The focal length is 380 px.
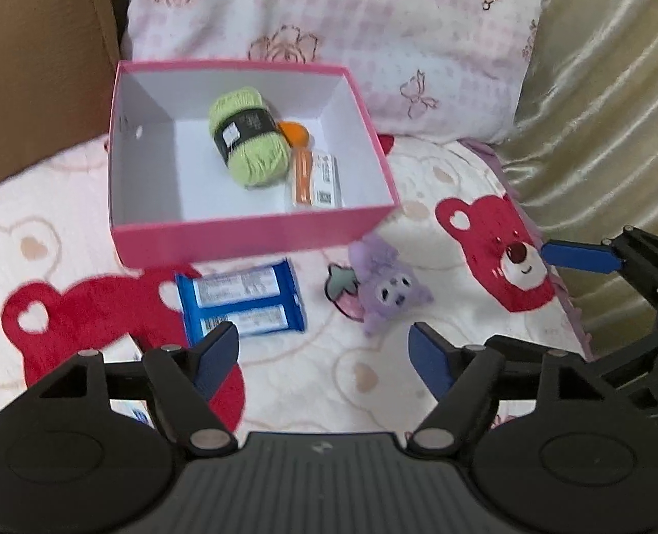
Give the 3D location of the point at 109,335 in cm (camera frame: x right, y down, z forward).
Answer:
(-22.2, 7.3, 33.8)

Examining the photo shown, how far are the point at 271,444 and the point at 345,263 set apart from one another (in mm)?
409

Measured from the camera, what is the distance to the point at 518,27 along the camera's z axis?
1.526 feet

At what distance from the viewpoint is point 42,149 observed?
34.1cm

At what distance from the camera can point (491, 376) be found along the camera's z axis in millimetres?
84

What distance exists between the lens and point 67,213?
356 mm

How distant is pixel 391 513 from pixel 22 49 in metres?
0.451

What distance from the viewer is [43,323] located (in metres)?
0.313

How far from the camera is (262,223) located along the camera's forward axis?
341 mm

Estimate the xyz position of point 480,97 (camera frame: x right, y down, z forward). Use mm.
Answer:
(249, -272, 541)

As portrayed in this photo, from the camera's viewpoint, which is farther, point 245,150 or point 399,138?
point 399,138

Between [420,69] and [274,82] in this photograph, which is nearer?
[274,82]

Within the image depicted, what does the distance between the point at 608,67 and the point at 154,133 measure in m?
0.938

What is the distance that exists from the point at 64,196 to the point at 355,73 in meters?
0.405

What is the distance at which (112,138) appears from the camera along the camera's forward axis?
30.9 cm

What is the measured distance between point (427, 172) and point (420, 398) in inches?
13.33

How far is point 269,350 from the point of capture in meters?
0.398

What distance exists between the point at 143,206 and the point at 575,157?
89.7 cm

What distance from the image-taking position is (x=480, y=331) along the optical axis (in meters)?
0.492

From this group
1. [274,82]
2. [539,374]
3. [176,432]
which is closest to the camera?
[176,432]

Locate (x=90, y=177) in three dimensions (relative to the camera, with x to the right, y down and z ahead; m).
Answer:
(-0.284, -0.103, 0.380)

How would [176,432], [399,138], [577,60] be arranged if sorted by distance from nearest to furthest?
[176,432]
[399,138]
[577,60]

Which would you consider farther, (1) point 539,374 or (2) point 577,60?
(2) point 577,60
